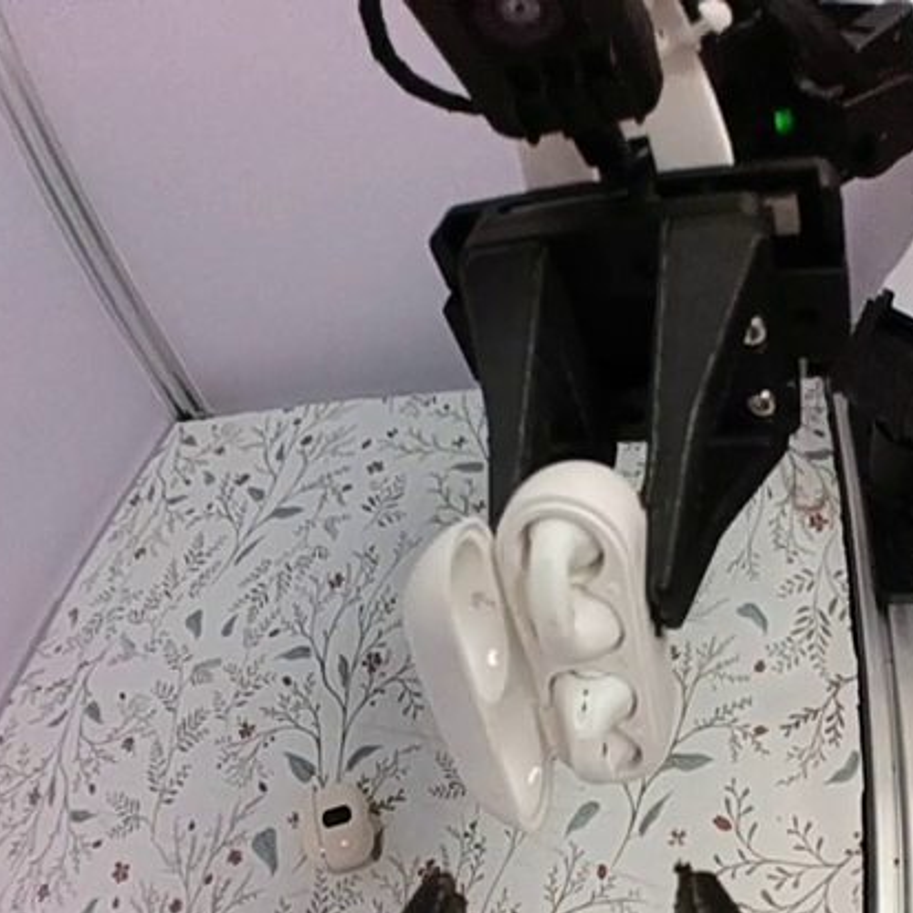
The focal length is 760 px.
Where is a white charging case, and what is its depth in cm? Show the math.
Position in the image: (483, 668)
Edges: (430, 699), (644, 599)
Size in the image = √((644 - 430)² + (699 - 599)²) = 236 px
Real size ≈ 3.9 cm
Distance from the camera = focal length × real size / size in the image = 760 × 3.9 / 236 = 12.6 cm
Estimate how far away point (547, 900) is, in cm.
37.4
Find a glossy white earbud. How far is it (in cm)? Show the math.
Position in the image: (578, 628)
Edges: (547, 520), (585, 659)
Size in the image = √((585 - 547)² + (659 - 520)²) = 144 px
Real size ≈ 2.3 cm
Distance from the camera = focal length × real size / size in the image = 760 × 2.3 / 144 = 12.1 cm
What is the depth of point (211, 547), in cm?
63.3
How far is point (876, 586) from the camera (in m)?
0.46
